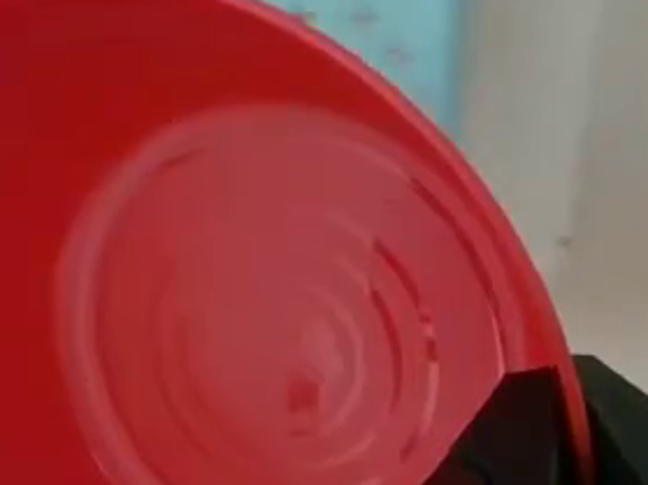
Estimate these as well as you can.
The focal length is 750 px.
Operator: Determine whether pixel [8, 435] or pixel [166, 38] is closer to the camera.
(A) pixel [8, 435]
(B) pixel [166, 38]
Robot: (B) pixel [166, 38]
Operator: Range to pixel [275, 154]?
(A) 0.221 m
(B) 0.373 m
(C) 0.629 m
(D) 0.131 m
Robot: (D) 0.131 m
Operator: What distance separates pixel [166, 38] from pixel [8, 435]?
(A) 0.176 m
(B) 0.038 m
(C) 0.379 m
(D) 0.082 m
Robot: (D) 0.082 m
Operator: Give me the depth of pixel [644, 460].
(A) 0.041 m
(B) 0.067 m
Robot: (B) 0.067 m
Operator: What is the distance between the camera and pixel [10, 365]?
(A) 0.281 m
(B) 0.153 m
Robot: (B) 0.153 m
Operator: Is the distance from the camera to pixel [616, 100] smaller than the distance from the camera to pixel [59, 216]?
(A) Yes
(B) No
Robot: (B) No
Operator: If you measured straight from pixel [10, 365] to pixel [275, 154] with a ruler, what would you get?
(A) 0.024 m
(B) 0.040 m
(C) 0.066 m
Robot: (C) 0.066 m
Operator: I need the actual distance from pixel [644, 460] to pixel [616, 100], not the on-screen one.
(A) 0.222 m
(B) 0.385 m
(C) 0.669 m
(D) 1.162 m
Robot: (A) 0.222 m
